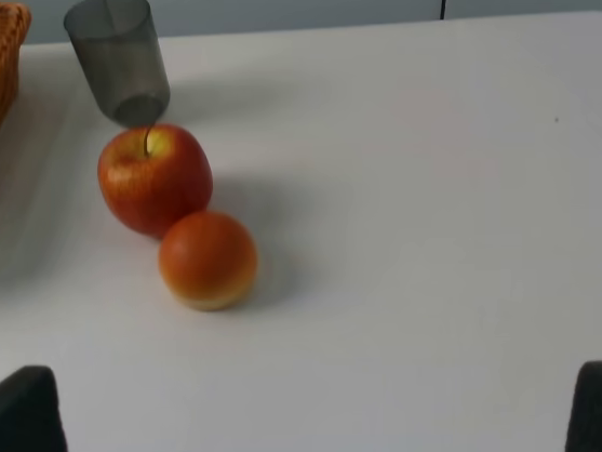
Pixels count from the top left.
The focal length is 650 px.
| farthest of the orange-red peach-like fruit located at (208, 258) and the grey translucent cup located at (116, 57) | grey translucent cup |
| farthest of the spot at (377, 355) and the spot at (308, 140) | spot at (308, 140) |
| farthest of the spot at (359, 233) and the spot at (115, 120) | spot at (115, 120) |
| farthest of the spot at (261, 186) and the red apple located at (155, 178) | spot at (261, 186) |
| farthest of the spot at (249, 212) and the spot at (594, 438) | spot at (249, 212) |
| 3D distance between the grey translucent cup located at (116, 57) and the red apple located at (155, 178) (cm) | 14.0 |
